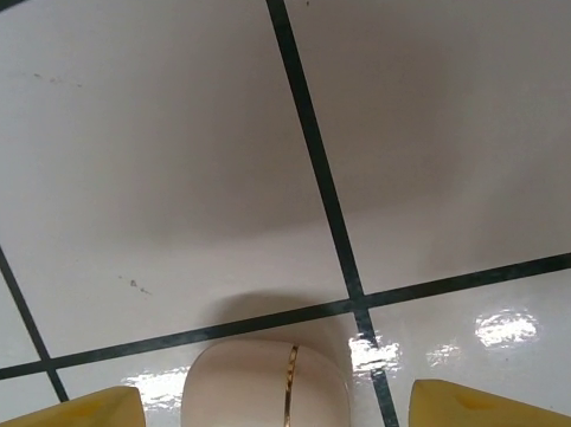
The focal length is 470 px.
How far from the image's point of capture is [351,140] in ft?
0.374

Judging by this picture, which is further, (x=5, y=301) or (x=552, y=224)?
(x=5, y=301)

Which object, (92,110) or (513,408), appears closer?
(513,408)

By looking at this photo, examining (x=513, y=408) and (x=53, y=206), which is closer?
(x=513, y=408)

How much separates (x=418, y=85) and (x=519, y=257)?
4.8 cm

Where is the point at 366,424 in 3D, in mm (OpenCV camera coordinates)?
(23, 60, 132)

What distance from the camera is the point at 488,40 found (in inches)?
4.14

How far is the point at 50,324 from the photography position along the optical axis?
0.139 metres

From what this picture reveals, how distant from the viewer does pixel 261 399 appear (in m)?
0.110

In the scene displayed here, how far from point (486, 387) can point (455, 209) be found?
4.9cm

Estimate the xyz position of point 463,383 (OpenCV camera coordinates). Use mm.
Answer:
(48, 46, 125)

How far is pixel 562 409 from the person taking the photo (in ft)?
0.402

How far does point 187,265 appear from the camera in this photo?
0.419 feet

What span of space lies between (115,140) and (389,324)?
0.087 metres

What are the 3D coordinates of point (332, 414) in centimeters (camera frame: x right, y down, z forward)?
(1.1, 4.9, 11.2)

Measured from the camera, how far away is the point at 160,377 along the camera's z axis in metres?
0.138

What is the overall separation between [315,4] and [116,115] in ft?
0.185

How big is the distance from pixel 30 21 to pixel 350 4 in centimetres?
8.0

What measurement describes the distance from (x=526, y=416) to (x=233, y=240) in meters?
0.077

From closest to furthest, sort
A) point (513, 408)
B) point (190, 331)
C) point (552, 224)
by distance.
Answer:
point (513, 408) → point (552, 224) → point (190, 331)

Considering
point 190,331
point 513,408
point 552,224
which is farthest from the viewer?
point 190,331

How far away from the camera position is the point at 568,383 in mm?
121

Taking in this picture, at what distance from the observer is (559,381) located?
12.1cm
